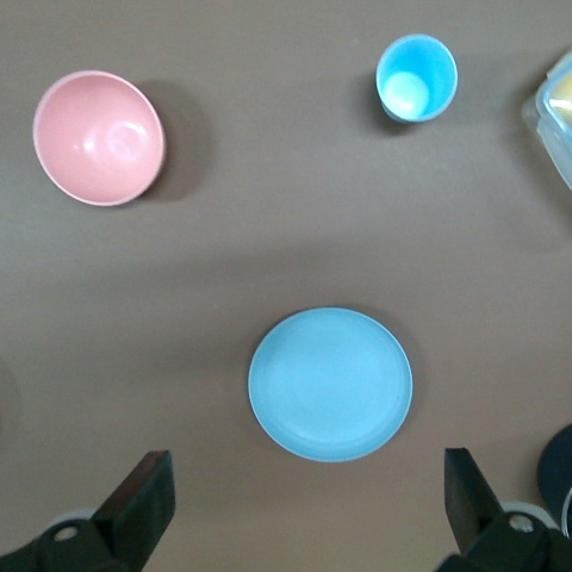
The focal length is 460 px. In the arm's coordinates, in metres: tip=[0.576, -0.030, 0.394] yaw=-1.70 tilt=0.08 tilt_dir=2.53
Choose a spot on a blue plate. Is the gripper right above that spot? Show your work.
Blue plate: at (329, 374)
Going straight down, the gripper lands at: (341, 275)
Gap right in the picture ≈ -0.016 m
Gap up in the picture ≈ -0.125 m
Picture right, in the arm's axes = (cos(yaw), sin(yaw)) = (cos(-1.70), sin(-1.70)) = (-0.129, -0.992)
Picture up, in the arm's axes = (-sin(yaw), cos(yaw)) = (0.992, -0.129)
Move = gap right * picture right + gap up * picture up = -0.016 * (-0.129, -0.992) + (-0.125) * (0.992, -0.129) = (-0.122, 0.032) m
New position = tip + move = (0.576, -0.030) + (-0.122, 0.032) = (0.454, 0.002) m
Distance to move = sqrt((-0.122)^2 + 0.032^2) = 0.126 m
Lined up (within 0.02 m)? 0.126 >= 0.02, so no
